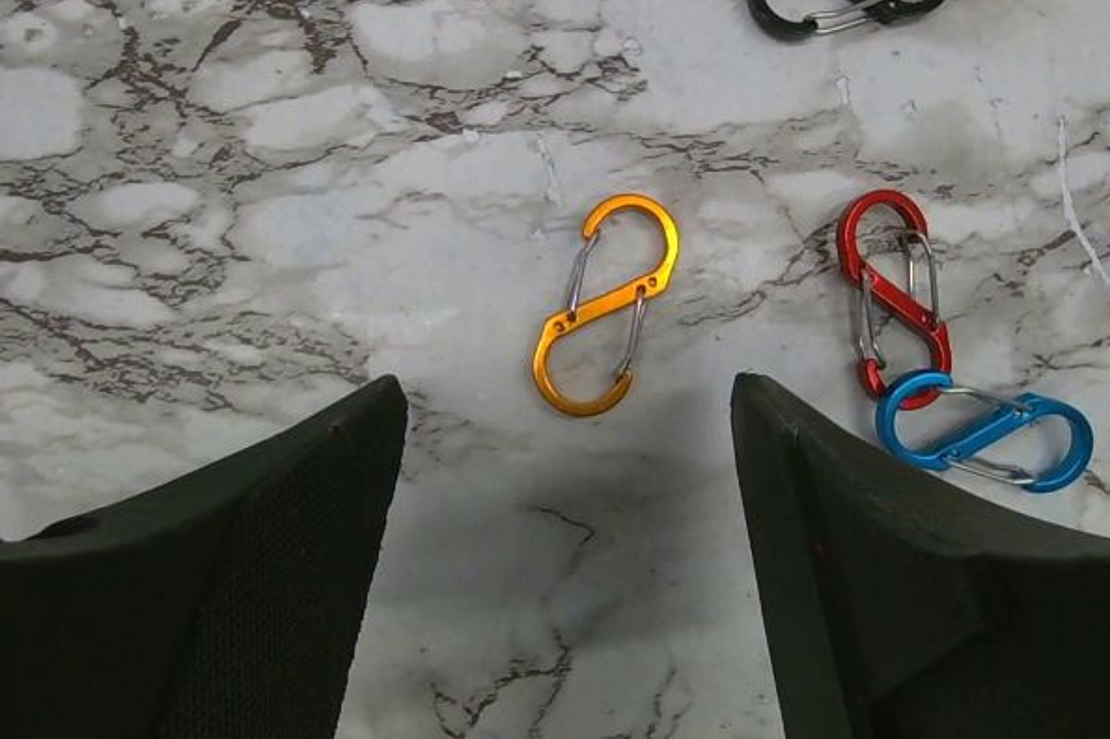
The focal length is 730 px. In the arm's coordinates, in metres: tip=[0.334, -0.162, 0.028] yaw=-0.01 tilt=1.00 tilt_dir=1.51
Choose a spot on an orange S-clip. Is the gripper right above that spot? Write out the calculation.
Orange S-clip: at (605, 305)
Going straight down, the gripper lands at: (566, 392)
Gap right in the image ≈ 0.009 m
Gap up in the image ≈ 0.019 m
Image right, in the arm's axes = (cos(yaw), sin(yaw)) = (cos(-0.01), sin(-0.01)) = (1.000, -0.010)
Image up, in the arm's axes = (-sin(yaw), cos(yaw)) = (0.010, 1.000)
Move = gap right × image right + gap up × image up = 0.009 × (1.000, -0.010) + 0.019 × (0.010, 1.000) = (0.009, 0.019) m
Target = tip + move = (0.334, -0.162) + (0.009, 0.019) = (0.343, -0.143) m
Distance to move = √(0.009² + 0.019²) = 0.021 m
Lined up (within 0.02 m)? 0.021 ≥ 0.02, so no
